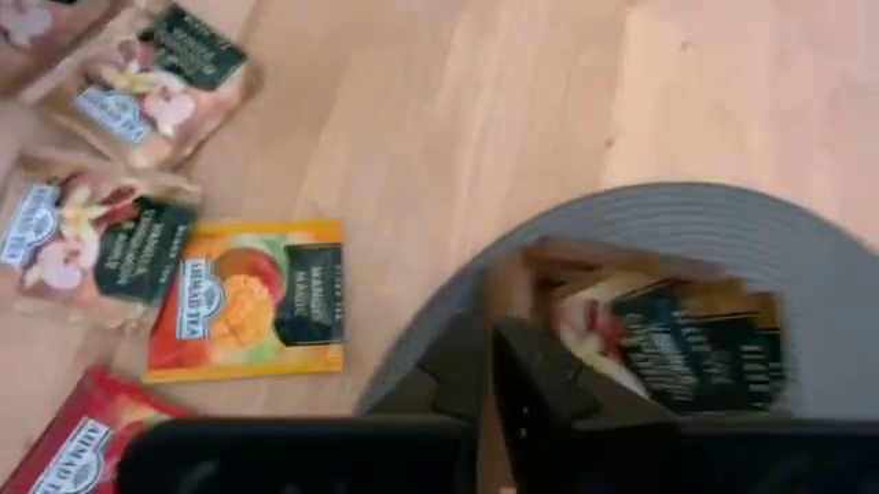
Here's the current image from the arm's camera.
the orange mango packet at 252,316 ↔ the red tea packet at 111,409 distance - 5.9 cm
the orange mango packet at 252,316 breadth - 7.1 cm
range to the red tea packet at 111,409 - 16.6 cm
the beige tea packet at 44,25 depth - 19.9 cm
